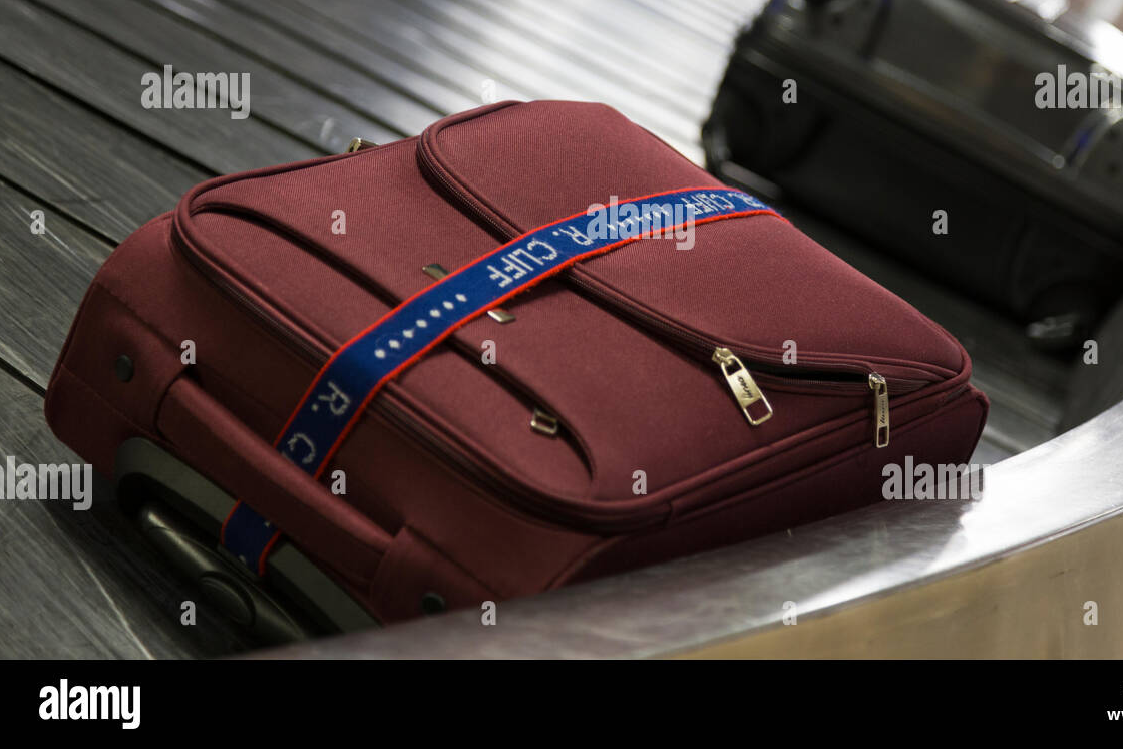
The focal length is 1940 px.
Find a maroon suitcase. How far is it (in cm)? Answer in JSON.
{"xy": [489, 396], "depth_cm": 106.1}
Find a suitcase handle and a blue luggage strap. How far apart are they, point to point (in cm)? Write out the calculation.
Suitcase handle: pixel (272, 483), depth ≈ 109.4 cm
Blue luggage strap: pixel (454, 312), depth ≈ 109.8 cm
Gap across the image ≈ 14.1 cm
Depth gap = 109.8 - 109.4 = 0.4 cm
Total distance = sqrt(gap across the image^2 + depth gap^2) = sqrt(14.1^2 + 0.4^2) = 14.1 cm
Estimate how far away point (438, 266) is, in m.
1.14
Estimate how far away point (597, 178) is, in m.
1.24
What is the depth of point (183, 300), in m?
1.15
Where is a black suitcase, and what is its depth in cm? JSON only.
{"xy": [962, 127], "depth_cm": 184.4}
